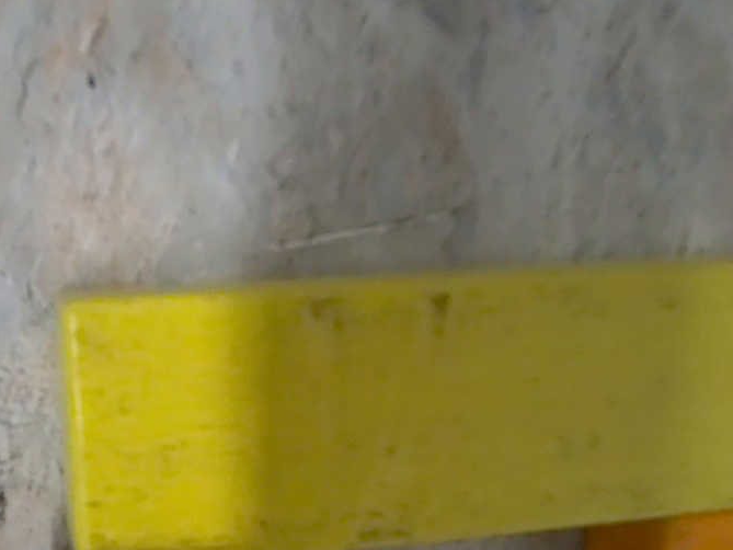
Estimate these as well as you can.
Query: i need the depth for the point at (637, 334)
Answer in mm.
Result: The depth is 102 mm.
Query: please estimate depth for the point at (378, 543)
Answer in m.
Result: It's roughly 0.090 m from the lens.
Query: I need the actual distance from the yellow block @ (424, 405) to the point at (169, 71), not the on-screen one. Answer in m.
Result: Roughly 0.047 m.
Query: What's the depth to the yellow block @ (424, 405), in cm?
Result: I'd say 9.1 cm.
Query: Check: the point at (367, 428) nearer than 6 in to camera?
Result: Yes
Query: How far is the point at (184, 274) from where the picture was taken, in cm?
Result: The depth is 9.4 cm.
